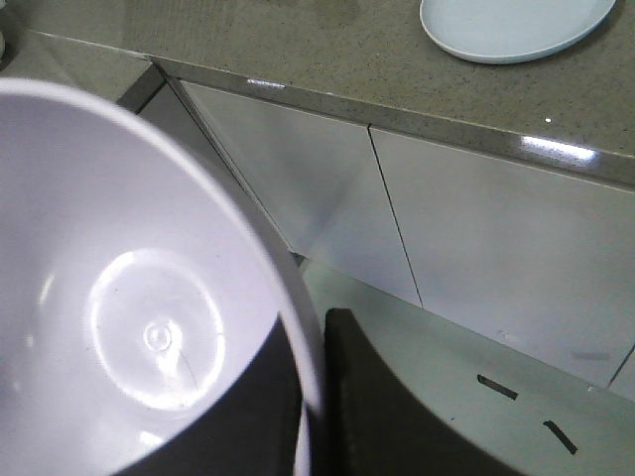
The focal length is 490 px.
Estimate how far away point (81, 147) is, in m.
0.132
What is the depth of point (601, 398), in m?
1.033
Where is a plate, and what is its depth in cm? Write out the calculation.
Location: (516, 28)
Opposite edges: (426, 32), (591, 32)
Span in the image = 591 - 426 = 165 px
Physical span: about 18.4 cm
Depth = focal length * physical span / span in the image = 490 * 18.4 / 165 = 54.6 cm
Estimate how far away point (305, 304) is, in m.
0.104
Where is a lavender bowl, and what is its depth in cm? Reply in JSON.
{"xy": [119, 297], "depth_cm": 16.3}
